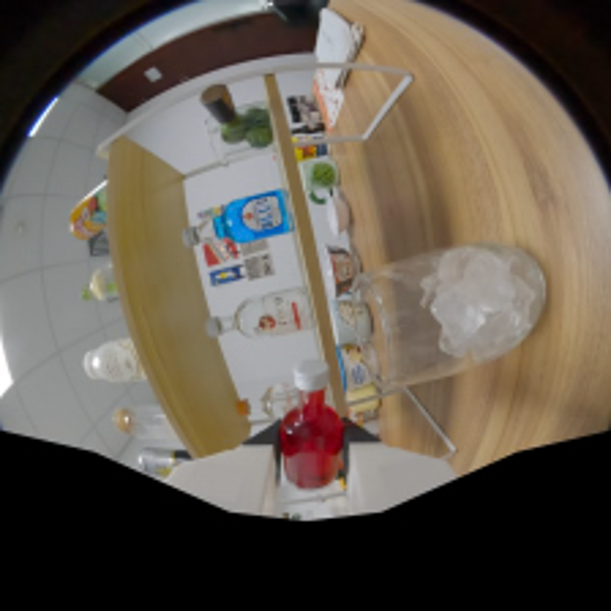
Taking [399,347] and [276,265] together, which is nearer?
[399,347]

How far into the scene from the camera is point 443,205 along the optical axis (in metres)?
0.203

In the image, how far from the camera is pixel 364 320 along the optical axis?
141 mm

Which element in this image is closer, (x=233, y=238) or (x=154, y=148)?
(x=233, y=238)

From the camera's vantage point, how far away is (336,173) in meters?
0.544

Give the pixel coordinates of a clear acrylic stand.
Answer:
(388,107)

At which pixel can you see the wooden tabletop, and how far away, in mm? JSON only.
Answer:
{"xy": [478, 151], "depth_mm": 118}

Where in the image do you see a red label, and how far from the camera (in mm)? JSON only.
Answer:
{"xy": [265, 317], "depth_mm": 193}

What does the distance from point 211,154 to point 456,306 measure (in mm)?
2342

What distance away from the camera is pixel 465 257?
0.098m

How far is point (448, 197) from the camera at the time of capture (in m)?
0.189

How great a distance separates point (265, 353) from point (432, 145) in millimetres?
2104

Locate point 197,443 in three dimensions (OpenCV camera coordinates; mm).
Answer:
(-121, 154, 216)

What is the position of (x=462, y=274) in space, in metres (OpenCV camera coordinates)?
(0.073, -0.015, 0.093)

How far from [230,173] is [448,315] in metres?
2.181

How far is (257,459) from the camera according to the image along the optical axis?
0.084 m

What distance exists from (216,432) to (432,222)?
37.6 cm

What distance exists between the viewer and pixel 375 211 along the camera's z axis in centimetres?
40.1

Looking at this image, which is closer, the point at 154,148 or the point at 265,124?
the point at 265,124

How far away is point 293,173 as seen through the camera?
6.09 inches

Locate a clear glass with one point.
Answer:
(456, 317)
